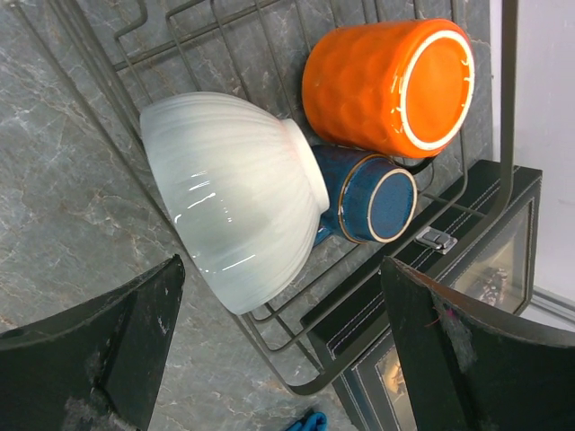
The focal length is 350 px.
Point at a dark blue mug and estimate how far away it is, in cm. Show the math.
Pixel: (372, 192)
Endpoints: (363, 151), (367, 241)
Apparent size = √((367 − 363)² + (241 − 151)²) = 90 px
Physical size ≈ 6.0 cm
Depth = focal length × physical size ÷ apparent size = 350 × 6.0 ÷ 90 = 23.3 cm
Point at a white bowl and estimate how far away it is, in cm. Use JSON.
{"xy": [236, 172], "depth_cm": 13.9}
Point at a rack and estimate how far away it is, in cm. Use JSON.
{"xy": [104, 71], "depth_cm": 20.2}
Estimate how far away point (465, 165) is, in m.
0.441
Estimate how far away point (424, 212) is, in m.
0.432
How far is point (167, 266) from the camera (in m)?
0.132
